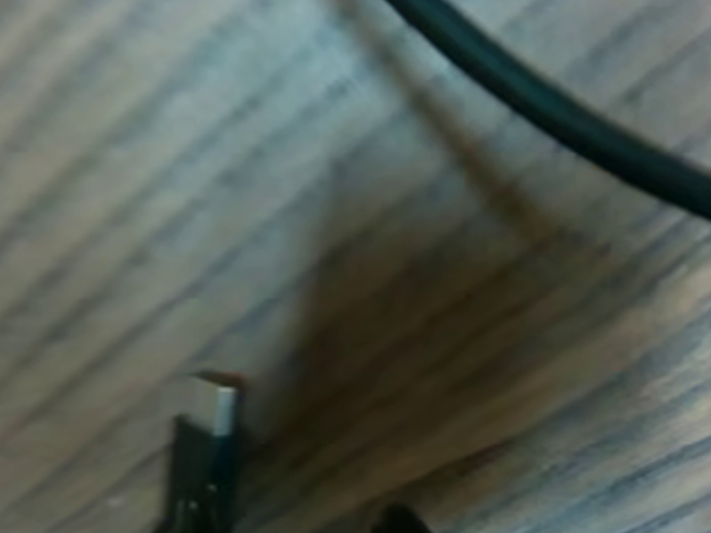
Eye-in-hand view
<question>At what distance from the camera does the spot at <67, 468> appear (cm)? Return JSON.</question>
<answer>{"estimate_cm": 11.2}</answer>
<question>How much distance separates the camera from the spot at <188, 379> (cm)? Return JSON.</question>
<answer>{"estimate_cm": 11.0}</answer>
<question>Can you measure the spot at <188, 379> to the spot at <19, 253> (cm)? Return JSON.</question>
<answer>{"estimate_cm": 3.2}</answer>
